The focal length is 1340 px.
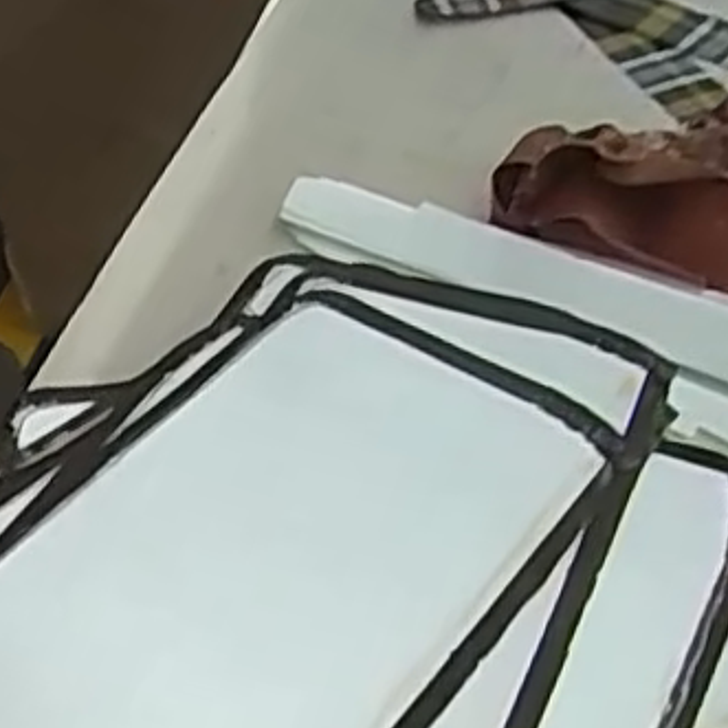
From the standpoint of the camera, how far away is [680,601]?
1.329 ft

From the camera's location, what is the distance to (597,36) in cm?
68.9

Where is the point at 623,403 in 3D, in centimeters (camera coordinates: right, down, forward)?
(9.0, 1.4, 46.4)

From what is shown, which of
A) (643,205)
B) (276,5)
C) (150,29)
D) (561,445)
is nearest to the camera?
(561,445)

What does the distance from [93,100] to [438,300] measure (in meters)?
0.82

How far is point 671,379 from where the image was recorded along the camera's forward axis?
0.47m

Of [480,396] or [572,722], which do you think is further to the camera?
[480,396]

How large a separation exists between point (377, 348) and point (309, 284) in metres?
0.04

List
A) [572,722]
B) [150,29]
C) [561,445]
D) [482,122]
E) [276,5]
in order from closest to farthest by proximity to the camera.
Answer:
[572,722], [561,445], [482,122], [276,5], [150,29]

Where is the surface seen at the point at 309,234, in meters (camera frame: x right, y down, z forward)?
(-0.024, -0.056, 0.579)

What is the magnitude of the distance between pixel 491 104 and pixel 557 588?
12.13 inches

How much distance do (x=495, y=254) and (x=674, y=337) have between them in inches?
3.44

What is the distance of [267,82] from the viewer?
0.70 metres

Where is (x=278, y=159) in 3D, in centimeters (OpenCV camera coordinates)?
(-4.4, -10.4, 68.7)

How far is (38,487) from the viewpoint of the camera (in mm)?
458

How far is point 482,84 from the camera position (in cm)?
65.8

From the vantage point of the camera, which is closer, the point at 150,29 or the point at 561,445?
the point at 561,445

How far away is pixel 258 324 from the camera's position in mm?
513

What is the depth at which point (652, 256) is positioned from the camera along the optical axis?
1.746 feet

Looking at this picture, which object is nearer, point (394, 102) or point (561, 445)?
point (561, 445)

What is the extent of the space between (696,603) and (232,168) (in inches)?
14.14

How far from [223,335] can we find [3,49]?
91.3 cm

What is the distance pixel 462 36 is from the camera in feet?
2.31
